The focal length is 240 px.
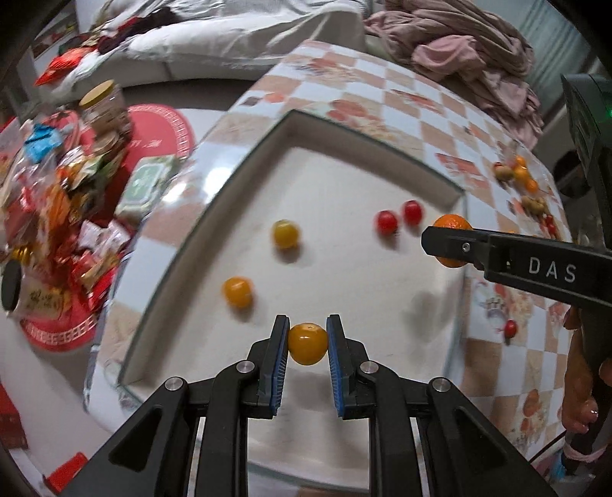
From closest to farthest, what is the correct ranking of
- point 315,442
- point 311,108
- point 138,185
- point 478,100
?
1. point 315,442
2. point 311,108
3. point 138,185
4. point 478,100

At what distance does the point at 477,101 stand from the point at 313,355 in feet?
3.497

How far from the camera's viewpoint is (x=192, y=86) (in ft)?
3.415

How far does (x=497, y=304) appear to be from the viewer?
0.206 metres

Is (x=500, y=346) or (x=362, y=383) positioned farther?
(x=500, y=346)

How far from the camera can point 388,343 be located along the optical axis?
17.1 centimetres

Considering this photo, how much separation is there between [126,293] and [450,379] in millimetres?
303

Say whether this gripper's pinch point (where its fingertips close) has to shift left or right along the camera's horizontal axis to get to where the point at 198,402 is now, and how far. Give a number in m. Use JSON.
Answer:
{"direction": "left", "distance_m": 0.035}

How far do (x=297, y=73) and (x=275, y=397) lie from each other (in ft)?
1.404

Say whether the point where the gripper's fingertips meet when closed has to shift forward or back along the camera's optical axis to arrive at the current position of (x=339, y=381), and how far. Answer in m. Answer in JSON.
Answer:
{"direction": "back", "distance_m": 0.060}

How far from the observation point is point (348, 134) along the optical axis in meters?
0.217

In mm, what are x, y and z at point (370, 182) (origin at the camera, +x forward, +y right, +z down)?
(228, 64, -81)

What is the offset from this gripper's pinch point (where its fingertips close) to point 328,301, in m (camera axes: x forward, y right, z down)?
(0.046, 0.015, -0.005)

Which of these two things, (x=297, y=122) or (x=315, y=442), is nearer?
(x=315, y=442)

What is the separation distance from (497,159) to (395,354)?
0.431m

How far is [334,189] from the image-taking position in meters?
0.218

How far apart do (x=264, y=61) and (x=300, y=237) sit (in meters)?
1.032

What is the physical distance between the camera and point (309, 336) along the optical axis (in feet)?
0.350

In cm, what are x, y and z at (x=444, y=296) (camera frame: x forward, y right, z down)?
(18.7, 12.3, 3.2)

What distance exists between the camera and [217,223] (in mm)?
182

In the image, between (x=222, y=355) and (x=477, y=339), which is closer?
(x=222, y=355)

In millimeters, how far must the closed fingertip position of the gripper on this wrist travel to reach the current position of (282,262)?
65

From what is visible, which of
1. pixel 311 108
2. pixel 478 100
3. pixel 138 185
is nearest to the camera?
pixel 311 108

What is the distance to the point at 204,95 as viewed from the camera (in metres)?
1.017

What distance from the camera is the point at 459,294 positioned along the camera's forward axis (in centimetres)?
16.5

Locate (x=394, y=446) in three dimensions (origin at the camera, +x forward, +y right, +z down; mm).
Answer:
(40, 20, 44)

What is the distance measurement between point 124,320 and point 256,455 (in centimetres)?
14.9
